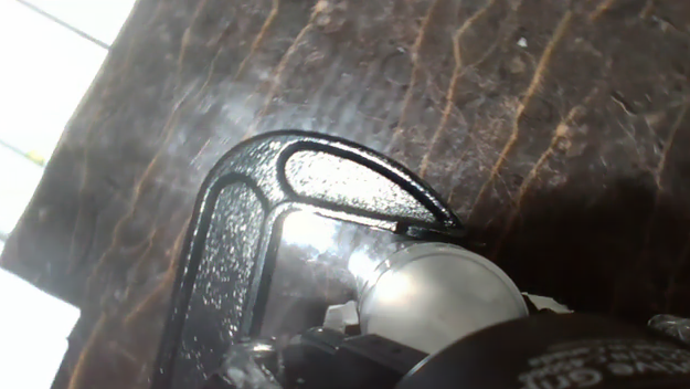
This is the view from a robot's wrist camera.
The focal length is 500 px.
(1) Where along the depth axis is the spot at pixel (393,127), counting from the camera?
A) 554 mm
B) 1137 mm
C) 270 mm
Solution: C
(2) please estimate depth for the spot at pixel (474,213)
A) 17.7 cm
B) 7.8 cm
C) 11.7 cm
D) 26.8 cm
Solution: D
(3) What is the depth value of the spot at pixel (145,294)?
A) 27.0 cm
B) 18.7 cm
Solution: A
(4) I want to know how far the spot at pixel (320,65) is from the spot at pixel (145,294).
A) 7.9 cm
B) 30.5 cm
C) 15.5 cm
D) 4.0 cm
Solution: C
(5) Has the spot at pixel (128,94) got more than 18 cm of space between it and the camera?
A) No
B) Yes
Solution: B
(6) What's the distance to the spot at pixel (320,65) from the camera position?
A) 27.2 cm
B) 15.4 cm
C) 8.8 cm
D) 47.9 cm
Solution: A
